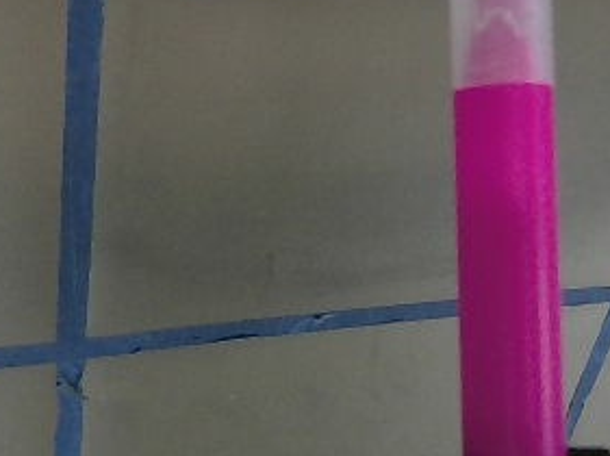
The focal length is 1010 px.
<question>please estimate depth for point (105, 16)</question>
<answer>It's roughly 11.8 in from the lens.</answer>
<question>depth of point (64, 200)</question>
<answer>It's about 13.2 in away.</answer>
<question>Quick one: depth of point (77, 213)?</question>
<answer>It's about 13.4 in away.</answer>
<question>What is the Euclidean distance between point (64, 200) and point (77, 213)?</question>
<answer>It's about 0.3 in.</answer>
<question>please estimate depth for point (519, 335)</question>
<answer>Close to 5.7 in.</answer>
